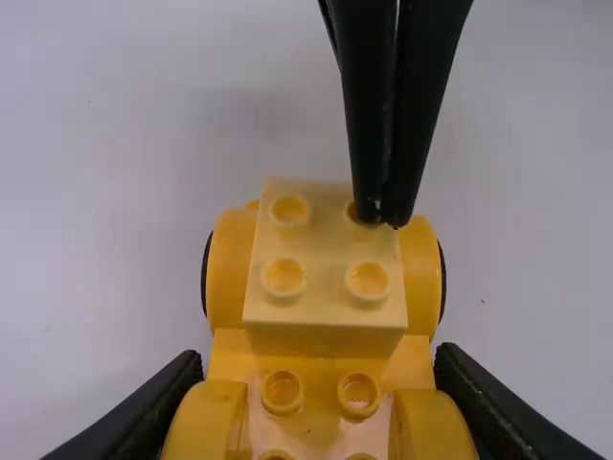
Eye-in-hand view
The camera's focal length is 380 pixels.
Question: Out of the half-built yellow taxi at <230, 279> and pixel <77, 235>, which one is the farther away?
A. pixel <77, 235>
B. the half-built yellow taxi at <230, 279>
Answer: A.

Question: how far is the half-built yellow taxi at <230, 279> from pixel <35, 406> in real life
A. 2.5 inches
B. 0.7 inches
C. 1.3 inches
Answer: A.

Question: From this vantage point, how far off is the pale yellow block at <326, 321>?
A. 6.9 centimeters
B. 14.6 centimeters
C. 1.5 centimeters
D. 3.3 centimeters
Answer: A.

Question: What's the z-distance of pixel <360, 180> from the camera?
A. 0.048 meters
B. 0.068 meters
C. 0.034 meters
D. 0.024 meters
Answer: B.

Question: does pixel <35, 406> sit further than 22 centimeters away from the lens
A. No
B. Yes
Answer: A.

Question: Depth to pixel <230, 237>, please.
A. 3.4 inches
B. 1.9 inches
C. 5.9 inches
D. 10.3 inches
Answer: A.

